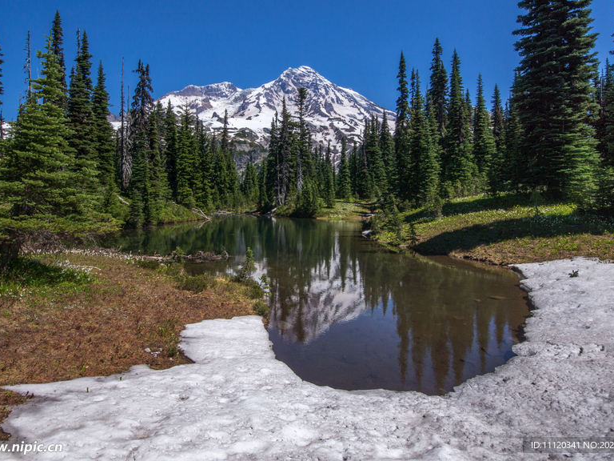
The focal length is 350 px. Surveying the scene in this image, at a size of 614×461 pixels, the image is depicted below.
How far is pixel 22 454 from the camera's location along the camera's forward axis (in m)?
4.34

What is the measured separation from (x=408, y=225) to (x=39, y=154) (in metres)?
30.6

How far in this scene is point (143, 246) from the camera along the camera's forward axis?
30.0m

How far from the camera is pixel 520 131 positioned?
40.4m

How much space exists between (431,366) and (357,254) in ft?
63.3

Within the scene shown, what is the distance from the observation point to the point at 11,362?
7.10m

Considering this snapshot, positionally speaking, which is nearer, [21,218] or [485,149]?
[21,218]

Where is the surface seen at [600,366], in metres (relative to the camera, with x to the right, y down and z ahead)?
(6.33, 2.93, 7.57)

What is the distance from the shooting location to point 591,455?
4885 millimetres

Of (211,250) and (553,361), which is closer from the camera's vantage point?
(553,361)

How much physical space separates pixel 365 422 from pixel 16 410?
5.58 m

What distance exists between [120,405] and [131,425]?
0.76 meters

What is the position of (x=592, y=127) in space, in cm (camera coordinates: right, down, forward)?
(2154, -775, 2655)

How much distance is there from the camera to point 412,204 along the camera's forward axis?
44.4 m

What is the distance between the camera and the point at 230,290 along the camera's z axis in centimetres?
1534

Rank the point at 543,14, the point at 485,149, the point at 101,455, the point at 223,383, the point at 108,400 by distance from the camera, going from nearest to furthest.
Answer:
the point at 101,455, the point at 108,400, the point at 223,383, the point at 543,14, the point at 485,149

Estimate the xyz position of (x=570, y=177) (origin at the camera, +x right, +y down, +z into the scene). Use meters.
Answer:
(20.16, -4.06, 26.86)

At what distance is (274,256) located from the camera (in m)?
27.2

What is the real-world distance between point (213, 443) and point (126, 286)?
987 cm

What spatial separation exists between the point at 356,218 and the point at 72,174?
186 feet

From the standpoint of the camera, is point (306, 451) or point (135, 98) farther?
point (135, 98)

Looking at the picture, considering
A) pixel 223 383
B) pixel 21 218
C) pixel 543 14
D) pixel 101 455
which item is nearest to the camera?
pixel 101 455

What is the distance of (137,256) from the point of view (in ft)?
65.1
